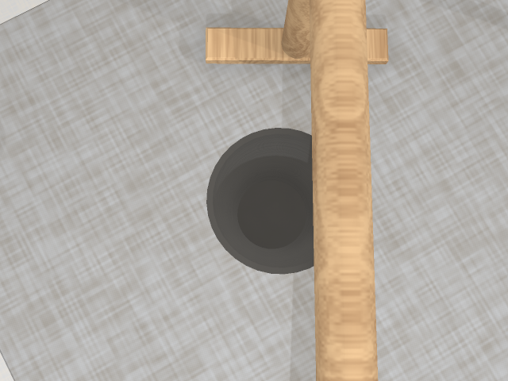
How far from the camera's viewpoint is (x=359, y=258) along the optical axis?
0.743ft

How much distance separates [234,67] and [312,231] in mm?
211

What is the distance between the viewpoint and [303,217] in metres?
0.333

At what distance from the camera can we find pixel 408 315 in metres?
0.434

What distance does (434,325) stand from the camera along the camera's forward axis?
0.433 meters

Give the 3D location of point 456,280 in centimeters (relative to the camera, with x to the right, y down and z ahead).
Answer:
(17.1, 7.6, 43.8)

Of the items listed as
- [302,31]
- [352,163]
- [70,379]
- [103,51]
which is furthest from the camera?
[103,51]

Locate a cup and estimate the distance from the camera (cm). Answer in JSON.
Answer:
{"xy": [265, 201], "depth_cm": 33.4}

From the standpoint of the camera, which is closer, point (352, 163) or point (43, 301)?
point (352, 163)

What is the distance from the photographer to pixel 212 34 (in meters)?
0.451

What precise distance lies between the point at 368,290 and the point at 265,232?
0.115 metres

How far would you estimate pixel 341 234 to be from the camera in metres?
0.227

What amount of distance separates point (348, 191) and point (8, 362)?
13.42 inches

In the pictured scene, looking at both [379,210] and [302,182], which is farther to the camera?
[379,210]

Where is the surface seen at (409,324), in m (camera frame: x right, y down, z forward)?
(0.130, 0.112, 0.433)

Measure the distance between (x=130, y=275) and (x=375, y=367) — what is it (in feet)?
0.857

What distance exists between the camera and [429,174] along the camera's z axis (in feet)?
1.477

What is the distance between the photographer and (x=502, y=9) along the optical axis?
47.2cm
